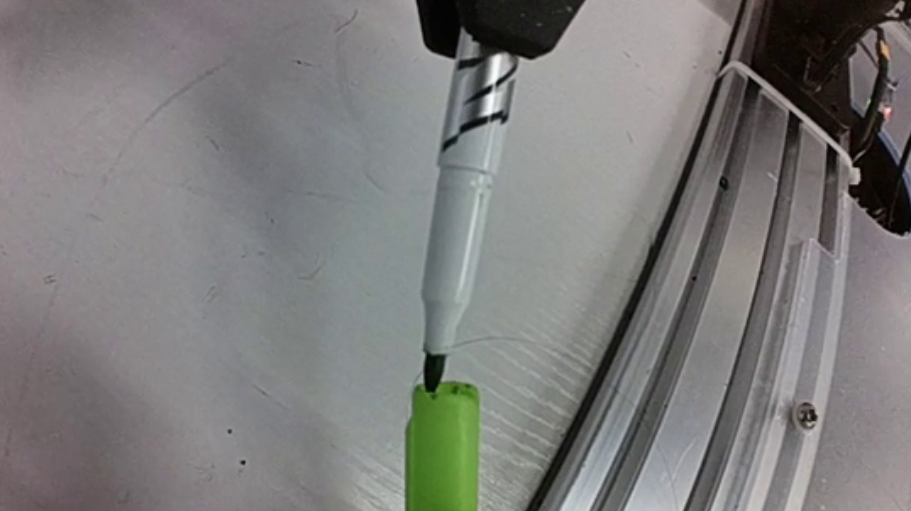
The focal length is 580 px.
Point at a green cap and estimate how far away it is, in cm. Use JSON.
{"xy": [441, 476], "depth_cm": 8.6}
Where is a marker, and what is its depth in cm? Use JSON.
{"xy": [469, 195], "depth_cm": 8.8}
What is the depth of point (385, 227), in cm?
18.2
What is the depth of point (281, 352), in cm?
15.6
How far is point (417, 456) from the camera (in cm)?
8.7
